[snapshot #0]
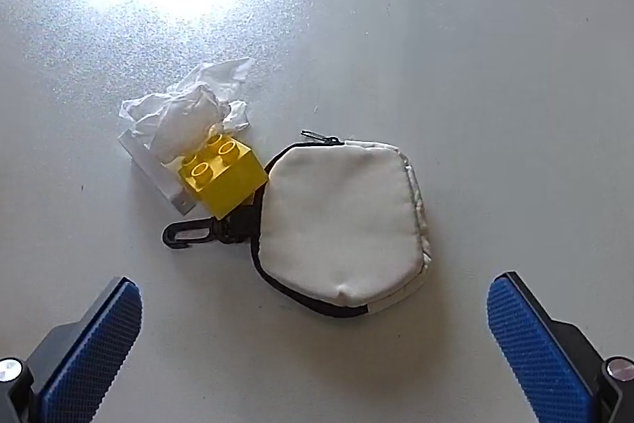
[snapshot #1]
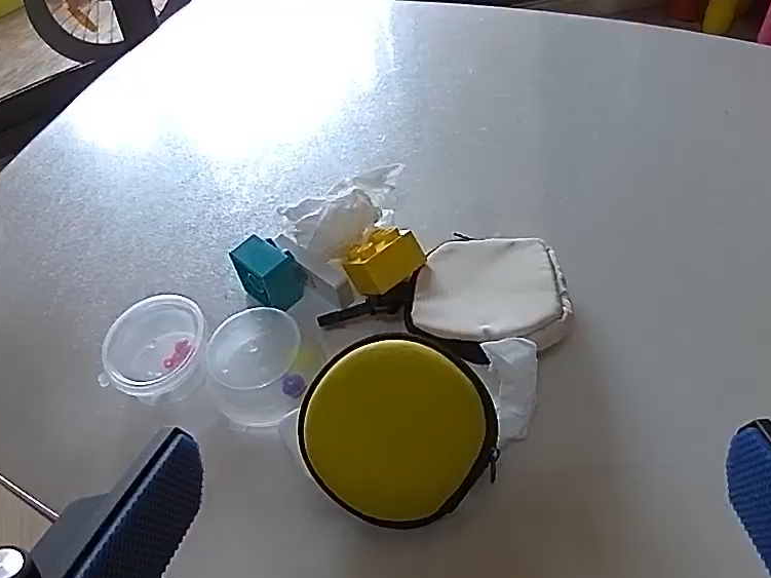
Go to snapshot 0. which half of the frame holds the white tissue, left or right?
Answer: left
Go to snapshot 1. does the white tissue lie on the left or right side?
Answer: right
